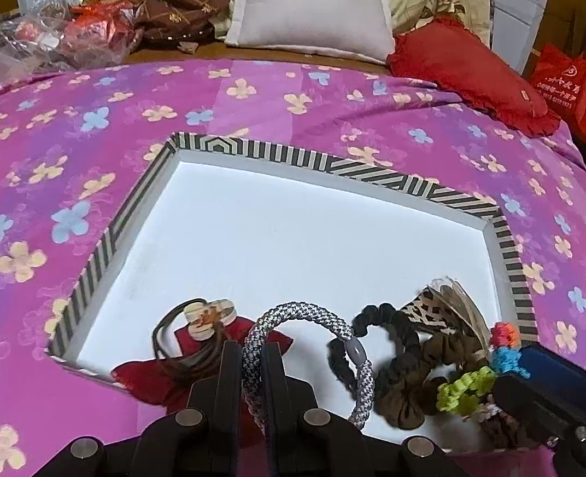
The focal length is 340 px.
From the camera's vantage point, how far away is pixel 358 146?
387 millimetres

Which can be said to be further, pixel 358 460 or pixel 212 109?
pixel 212 109

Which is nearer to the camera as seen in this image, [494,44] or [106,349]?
[106,349]

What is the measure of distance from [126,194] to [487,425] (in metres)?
0.35

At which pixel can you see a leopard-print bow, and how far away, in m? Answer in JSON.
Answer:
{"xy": [444, 312], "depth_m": 0.230}

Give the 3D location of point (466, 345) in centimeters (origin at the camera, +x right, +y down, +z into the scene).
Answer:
(11.9, 6.8, 19.9)

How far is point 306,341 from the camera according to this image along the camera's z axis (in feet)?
0.71

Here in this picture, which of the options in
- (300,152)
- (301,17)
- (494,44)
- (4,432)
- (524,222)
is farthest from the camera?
(494,44)

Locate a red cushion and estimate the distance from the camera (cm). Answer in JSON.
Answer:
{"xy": [470, 74], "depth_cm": 58.9}

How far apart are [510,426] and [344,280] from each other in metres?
0.17

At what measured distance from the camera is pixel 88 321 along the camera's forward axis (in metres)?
0.19

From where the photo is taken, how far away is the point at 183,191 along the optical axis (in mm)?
291

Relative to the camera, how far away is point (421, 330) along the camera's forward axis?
218mm

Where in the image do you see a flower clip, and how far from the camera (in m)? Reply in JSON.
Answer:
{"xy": [208, 323], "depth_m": 0.193}

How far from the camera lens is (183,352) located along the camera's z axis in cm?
18.6

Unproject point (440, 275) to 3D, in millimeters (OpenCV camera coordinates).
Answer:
(129, 29, 273)

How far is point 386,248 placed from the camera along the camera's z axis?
28.1 centimetres

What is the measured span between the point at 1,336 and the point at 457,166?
1.716 feet

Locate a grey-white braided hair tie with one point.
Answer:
(296,314)

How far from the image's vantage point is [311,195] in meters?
0.31

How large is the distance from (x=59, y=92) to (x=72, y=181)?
0.28 m
